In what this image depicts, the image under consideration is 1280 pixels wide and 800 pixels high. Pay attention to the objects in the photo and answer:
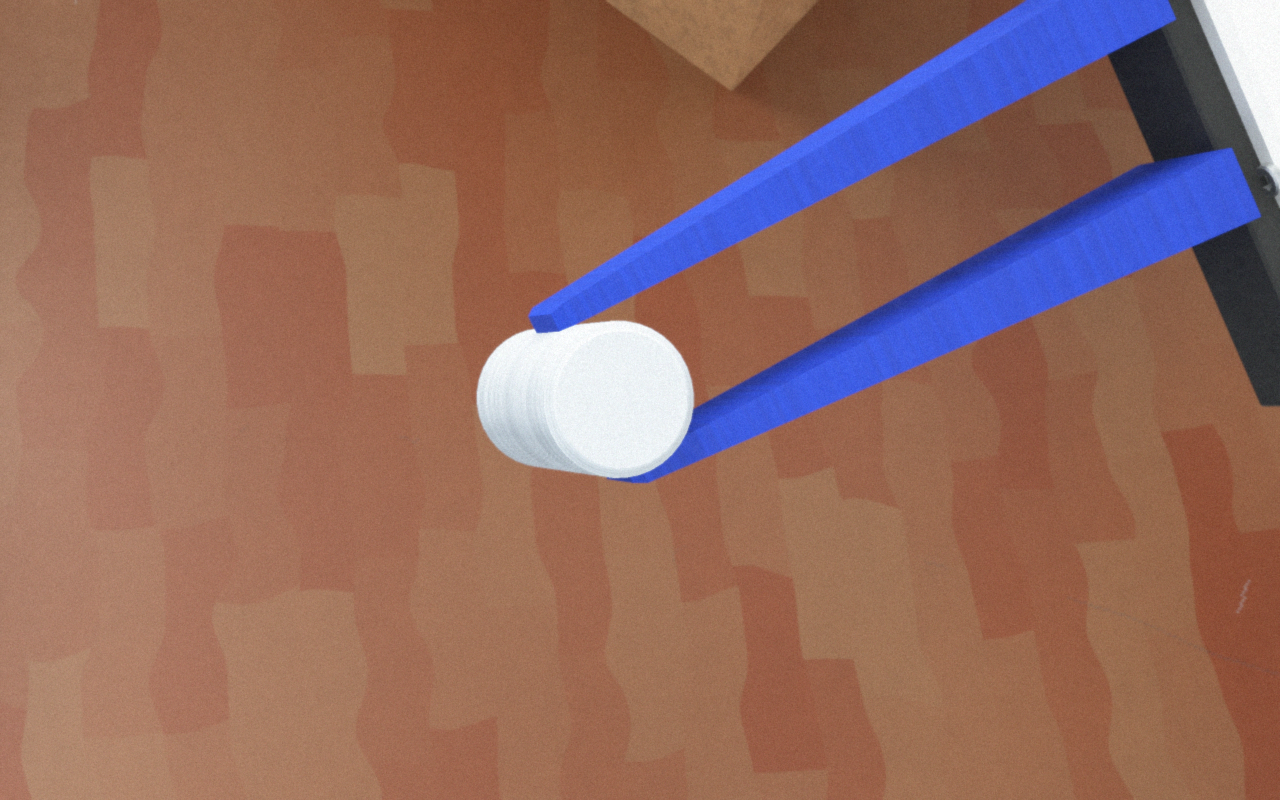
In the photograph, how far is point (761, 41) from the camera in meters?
0.517

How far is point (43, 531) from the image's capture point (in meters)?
0.446

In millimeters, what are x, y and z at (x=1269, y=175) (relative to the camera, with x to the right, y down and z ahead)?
(89, -32, 308)

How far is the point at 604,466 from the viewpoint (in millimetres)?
270

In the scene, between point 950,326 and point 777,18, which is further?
point 777,18

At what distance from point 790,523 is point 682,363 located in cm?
20.4

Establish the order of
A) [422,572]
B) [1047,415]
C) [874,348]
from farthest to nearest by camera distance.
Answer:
[1047,415], [422,572], [874,348]

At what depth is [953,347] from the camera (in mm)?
295

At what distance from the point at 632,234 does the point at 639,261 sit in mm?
219

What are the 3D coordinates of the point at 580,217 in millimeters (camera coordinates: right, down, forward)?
(-14, -42, 501)

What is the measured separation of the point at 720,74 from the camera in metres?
0.522

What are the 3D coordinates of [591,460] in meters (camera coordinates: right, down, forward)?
(-0.006, 0.008, 0.270)

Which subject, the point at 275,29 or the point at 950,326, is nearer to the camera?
the point at 950,326

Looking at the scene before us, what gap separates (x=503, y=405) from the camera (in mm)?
289

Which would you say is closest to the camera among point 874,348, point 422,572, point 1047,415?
point 874,348

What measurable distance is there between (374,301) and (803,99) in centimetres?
11.9

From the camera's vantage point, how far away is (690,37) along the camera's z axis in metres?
0.519

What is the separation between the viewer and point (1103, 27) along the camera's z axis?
0.299 meters

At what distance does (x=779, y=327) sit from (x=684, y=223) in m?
0.207

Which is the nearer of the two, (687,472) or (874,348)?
(874,348)

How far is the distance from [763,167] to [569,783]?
17.8 cm

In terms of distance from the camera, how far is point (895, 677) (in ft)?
1.515

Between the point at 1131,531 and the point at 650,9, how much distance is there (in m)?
0.167
